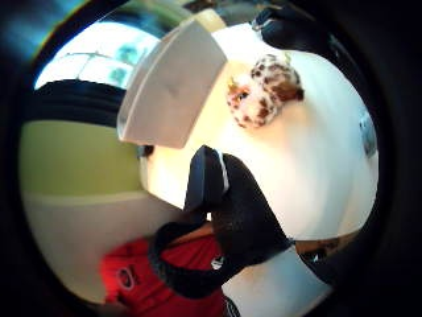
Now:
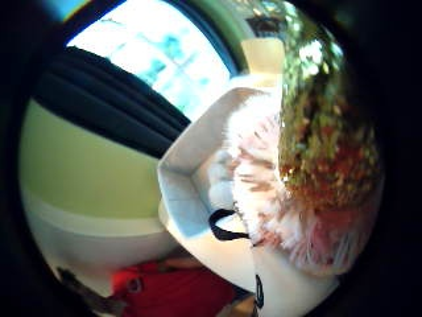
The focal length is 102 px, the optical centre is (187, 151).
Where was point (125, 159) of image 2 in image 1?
[97, 135]
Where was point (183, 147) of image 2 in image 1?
[133, 97]
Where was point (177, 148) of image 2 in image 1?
[127, 100]
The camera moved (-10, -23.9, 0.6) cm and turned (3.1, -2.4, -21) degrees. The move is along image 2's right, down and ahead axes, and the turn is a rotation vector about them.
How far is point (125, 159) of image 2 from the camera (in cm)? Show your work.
Same point in image 1: (97, 135)
Lens distortion: too large to triangulate
Estimated depth: about 40.9 cm
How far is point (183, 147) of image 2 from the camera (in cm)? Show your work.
Same point in image 1: (133, 97)
Lens distortion: too large to triangulate
Estimated depth: about 35.6 cm
